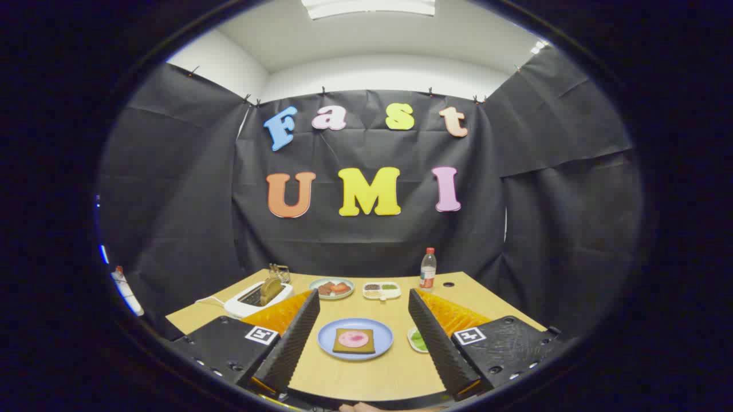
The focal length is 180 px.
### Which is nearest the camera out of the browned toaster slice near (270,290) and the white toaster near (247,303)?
white toaster

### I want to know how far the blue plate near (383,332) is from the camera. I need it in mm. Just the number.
407

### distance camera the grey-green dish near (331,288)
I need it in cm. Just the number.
70.7

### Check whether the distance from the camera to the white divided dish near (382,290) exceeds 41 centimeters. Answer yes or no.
yes

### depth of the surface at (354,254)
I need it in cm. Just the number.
103.5

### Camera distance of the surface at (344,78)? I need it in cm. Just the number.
108.7

